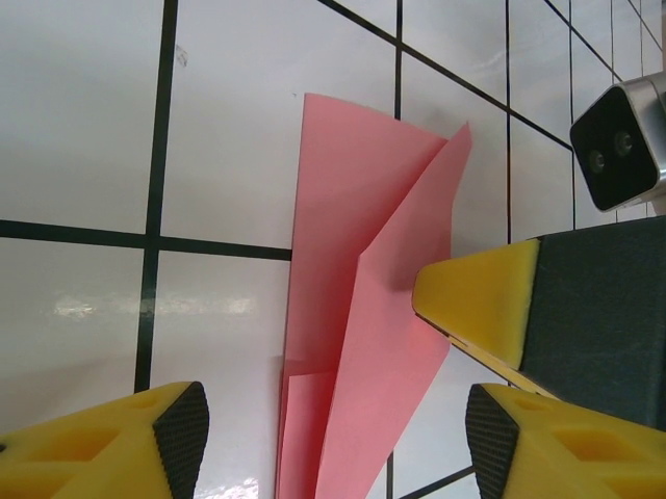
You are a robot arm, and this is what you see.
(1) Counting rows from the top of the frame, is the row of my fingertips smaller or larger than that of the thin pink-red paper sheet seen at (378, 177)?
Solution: The row number is larger for the fingertips.
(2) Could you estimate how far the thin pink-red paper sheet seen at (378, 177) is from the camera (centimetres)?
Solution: About 17.3 centimetres from the camera.
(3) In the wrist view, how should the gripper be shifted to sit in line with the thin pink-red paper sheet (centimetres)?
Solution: 1.8 centimetres to the right and 2.4 centimetres up, then it's aligned.
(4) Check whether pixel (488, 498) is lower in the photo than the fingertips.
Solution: Yes.
